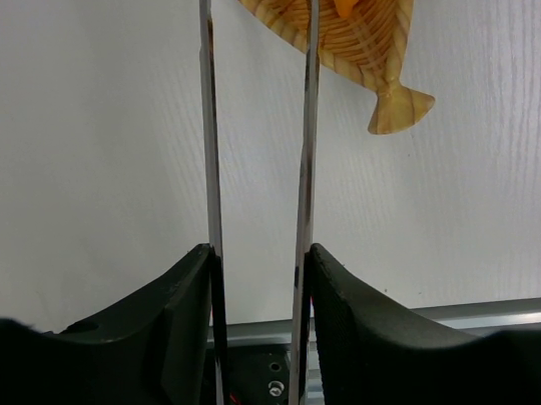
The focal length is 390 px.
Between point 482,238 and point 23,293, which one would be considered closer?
point 482,238

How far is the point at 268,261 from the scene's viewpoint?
0.295m

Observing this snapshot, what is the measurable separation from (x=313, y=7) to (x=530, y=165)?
0.160 metres

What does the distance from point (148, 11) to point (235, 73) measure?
65 mm

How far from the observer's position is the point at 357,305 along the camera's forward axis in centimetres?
8.8

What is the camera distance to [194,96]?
0.252 m

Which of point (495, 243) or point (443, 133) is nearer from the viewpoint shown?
point (443, 133)

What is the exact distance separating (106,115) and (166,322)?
224 millimetres

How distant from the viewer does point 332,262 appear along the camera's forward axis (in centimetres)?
12.4

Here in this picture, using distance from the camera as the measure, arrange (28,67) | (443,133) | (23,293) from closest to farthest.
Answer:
(443,133) → (28,67) → (23,293)

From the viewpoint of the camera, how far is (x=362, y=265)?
284 millimetres

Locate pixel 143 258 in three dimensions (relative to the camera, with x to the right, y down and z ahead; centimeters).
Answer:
(-10.3, 4.5, 31.2)

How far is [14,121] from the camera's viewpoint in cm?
27.9

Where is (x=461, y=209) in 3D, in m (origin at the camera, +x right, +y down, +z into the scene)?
(0.123, 0.005, 0.256)

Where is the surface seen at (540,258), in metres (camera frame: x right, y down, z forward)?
(0.178, 0.037, 0.262)

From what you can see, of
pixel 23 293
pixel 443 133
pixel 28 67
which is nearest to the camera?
pixel 443 133

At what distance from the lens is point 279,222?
28.0cm

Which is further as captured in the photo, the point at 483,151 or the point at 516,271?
the point at 516,271

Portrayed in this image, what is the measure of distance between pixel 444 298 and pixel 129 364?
0.895 ft

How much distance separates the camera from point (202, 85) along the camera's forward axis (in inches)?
9.76

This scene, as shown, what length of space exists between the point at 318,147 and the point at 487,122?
0.327 ft

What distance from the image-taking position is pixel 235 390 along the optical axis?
346 mm

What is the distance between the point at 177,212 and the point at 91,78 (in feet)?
0.358
